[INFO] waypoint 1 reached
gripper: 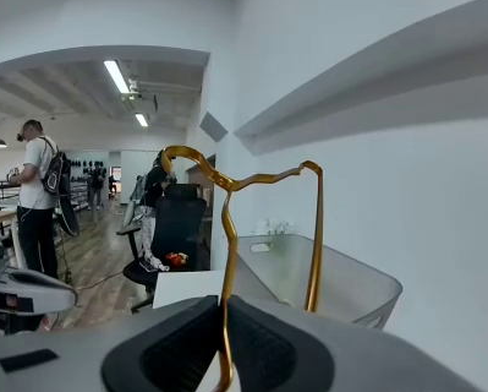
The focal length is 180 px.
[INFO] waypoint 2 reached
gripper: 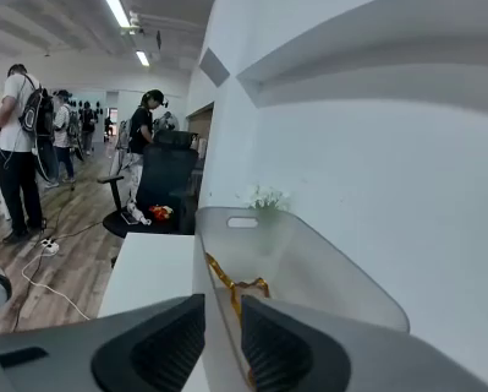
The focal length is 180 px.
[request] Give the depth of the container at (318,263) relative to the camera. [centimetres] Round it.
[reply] 37cm.
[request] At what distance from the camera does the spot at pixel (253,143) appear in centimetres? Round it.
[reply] About 107cm.
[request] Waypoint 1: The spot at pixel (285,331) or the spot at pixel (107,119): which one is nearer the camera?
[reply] It's the spot at pixel (285,331).
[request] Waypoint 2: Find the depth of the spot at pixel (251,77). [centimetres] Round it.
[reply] That's 94cm.
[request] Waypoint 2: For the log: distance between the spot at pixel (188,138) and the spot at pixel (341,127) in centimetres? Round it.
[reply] Approximately 128cm.
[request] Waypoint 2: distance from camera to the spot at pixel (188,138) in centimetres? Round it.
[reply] The camera is 150cm from the spot at pixel (188,138).
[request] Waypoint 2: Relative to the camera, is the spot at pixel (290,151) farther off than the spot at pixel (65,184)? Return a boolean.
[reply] False
